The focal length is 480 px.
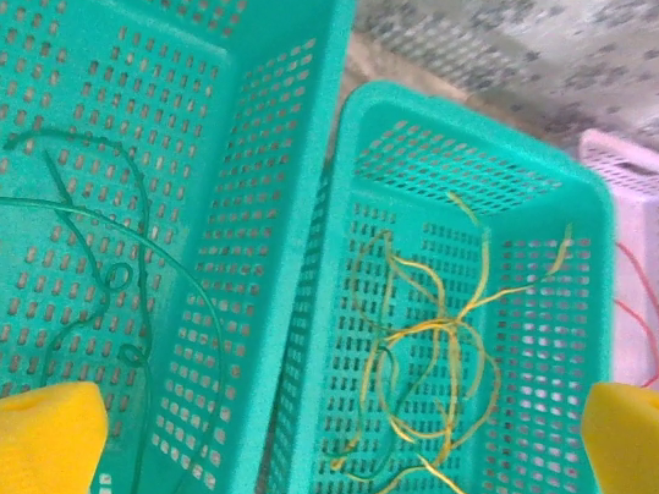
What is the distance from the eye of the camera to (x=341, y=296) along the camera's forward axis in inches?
14.69

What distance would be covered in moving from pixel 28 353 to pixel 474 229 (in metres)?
0.361

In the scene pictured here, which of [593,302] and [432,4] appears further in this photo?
[593,302]

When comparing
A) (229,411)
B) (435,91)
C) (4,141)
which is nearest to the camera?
(229,411)

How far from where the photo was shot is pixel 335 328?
36.8cm

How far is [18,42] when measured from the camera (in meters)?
0.279

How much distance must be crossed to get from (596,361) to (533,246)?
0.353 feet

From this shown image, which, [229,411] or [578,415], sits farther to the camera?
[578,415]

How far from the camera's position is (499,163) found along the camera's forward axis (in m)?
0.352

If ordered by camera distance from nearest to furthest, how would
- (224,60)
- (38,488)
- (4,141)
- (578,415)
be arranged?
(38,488), (4,141), (224,60), (578,415)

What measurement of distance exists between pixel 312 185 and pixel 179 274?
0.391 ft

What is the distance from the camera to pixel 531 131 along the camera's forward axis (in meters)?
0.498

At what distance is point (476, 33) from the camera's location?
1.236ft

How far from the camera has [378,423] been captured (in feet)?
1.265

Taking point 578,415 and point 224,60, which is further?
point 578,415

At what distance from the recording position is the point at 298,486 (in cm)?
23.8

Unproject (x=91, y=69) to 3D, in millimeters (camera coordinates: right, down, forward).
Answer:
(-151, -112, 299)

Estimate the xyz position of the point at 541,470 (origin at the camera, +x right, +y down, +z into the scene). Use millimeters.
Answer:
(168, 177, 382)

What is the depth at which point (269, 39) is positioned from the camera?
1.012 feet

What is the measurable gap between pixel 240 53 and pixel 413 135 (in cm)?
13.4

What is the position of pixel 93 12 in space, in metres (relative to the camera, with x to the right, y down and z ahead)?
(-0.150, -0.149, 0.299)

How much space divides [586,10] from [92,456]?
1.278 feet

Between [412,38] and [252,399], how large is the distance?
0.319m
